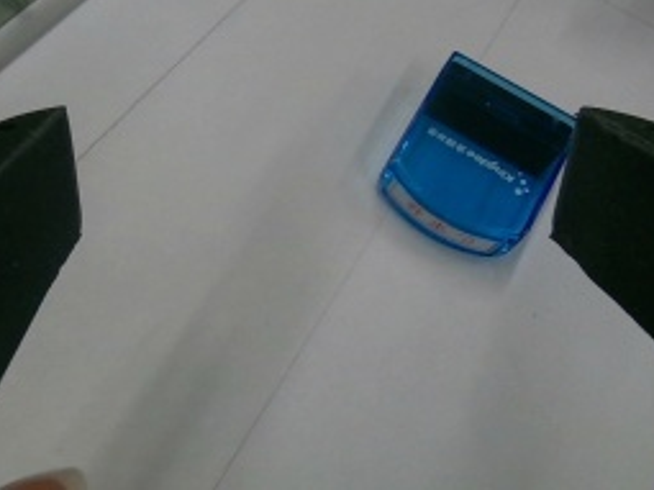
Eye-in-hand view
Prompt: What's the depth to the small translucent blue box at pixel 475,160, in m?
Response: Maybe 0.177 m.

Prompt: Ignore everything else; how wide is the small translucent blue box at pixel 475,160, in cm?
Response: Close to 4.7 cm.

